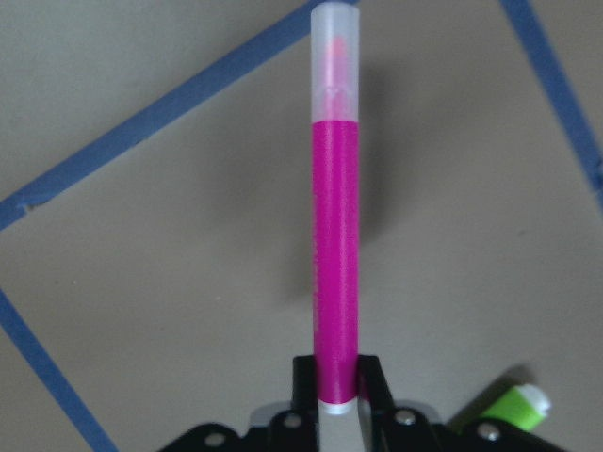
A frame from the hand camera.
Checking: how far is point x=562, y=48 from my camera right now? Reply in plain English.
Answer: Point x=562, y=48 sits about 176 millimeters away.
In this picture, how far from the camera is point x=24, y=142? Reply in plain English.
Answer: The depth is 185 millimeters.
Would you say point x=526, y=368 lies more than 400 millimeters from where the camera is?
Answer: No.
